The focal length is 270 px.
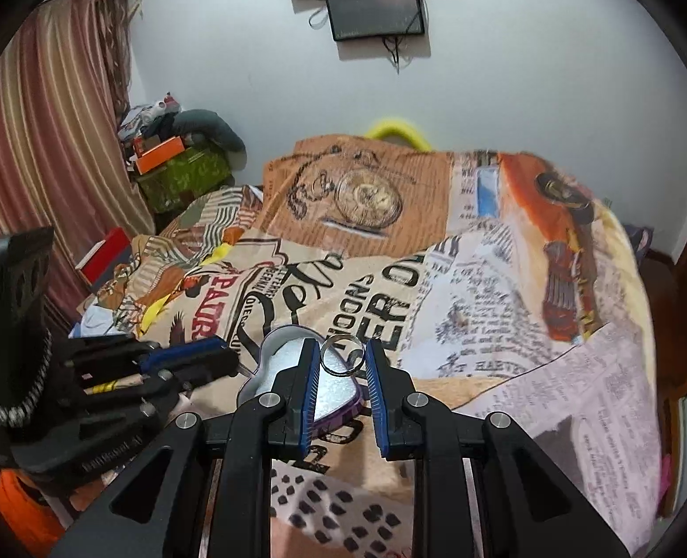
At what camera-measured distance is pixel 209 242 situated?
0.839 metres

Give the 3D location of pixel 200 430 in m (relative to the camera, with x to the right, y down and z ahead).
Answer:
(-0.041, 0.044, 0.062)

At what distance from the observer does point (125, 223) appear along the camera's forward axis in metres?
1.280

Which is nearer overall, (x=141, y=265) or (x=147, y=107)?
(x=141, y=265)

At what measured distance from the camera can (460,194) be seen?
1.749 feet

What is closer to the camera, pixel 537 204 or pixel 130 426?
pixel 130 426

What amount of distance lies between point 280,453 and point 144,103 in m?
2.338

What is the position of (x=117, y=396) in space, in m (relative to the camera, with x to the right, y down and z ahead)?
(-0.102, 0.053, 0.083)

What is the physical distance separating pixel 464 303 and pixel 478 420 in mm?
209

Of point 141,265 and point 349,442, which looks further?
point 141,265

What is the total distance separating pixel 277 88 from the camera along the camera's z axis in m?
1.133

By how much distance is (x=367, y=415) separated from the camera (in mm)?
203

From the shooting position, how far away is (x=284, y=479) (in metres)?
0.159

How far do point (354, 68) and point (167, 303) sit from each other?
123.3 centimetres

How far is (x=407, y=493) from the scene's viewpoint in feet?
0.421

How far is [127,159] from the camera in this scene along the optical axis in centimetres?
115.5

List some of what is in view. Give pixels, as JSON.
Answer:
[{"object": "plain silver ring", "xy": [340, 355]}, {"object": "striped curtain", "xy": [51, 143]}]

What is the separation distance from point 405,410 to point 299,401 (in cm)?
3.3
